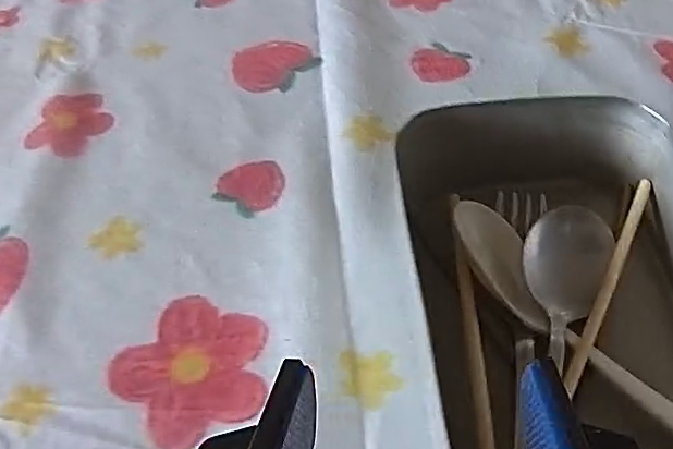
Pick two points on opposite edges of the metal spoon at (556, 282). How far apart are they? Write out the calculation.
Real span ≈ 3.2 cm
Edge pixels: (523, 269), (594, 297)
Apparent span = √((594 - 523)² + (297 - 269)²) = 76 px
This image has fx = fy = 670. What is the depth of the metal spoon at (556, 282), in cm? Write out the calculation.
Distance from the camera = focal length · real span / apparent span = 670 · 3.2 / 76 = 28.2 cm
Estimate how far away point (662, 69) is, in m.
0.394
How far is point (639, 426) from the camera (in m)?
0.244
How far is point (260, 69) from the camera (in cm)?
38.3
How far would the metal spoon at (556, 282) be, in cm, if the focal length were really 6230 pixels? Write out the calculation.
Distance from the camera = focal length · real span / apparent span = 6230 · 3.2 / 76 = 262.3 cm
